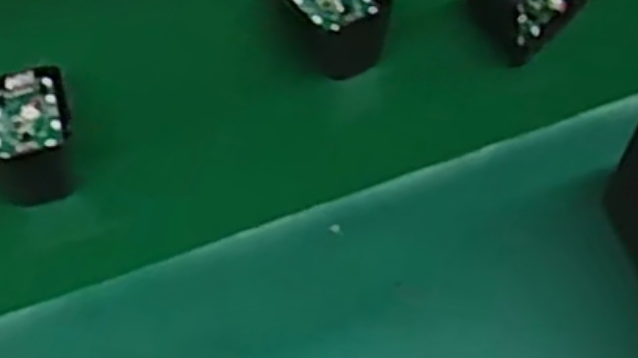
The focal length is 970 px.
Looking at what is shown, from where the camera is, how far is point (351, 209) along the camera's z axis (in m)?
0.446

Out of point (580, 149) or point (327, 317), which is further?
point (580, 149)

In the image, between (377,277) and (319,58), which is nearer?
(377,277)

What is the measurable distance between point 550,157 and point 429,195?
0.193ft

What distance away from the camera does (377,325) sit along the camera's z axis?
1.336 feet

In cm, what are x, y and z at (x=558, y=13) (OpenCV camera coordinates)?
(12.6, -8.7, 51.1)

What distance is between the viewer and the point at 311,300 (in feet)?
1.357

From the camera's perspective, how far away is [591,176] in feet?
1.450

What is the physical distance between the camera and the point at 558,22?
51.7 cm

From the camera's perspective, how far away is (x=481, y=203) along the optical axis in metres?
0.436

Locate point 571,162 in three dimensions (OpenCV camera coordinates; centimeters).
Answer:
(11.6, -0.8, 44.8)

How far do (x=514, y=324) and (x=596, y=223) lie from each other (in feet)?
0.208

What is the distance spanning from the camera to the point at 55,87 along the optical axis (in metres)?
0.465

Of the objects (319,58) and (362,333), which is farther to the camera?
(319,58)

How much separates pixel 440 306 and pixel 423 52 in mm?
151

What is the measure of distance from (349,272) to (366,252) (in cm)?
1.3

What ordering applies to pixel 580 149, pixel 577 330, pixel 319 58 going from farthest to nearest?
1. pixel 319 58
2. pixel 580 149
3. pixel 577 330

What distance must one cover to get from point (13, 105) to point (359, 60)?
0.568 ft

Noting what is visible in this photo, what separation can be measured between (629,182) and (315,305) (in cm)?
14.3

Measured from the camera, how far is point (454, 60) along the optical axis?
502 millimetres

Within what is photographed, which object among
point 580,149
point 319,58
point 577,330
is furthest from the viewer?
point 319,58

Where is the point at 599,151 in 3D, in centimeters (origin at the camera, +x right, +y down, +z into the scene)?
(12.9, -1.3, 44.9)

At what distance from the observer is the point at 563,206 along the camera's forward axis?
433 millimetres
